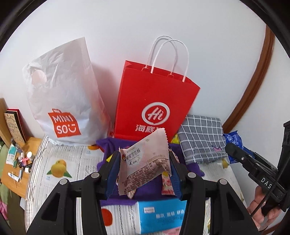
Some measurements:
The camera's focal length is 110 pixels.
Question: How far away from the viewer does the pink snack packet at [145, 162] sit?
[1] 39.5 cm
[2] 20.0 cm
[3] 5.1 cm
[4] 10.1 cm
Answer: 4

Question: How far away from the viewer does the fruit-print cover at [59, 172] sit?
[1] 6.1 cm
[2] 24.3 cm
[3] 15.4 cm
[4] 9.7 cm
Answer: 2

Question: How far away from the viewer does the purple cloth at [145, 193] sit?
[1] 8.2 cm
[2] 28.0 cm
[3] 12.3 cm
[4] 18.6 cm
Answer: 2

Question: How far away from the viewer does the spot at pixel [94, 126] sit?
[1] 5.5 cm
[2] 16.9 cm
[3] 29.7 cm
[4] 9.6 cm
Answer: 3

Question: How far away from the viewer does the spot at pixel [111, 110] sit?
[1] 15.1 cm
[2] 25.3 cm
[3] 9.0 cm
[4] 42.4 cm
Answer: 4

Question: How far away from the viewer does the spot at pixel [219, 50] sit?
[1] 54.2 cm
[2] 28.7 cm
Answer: 2

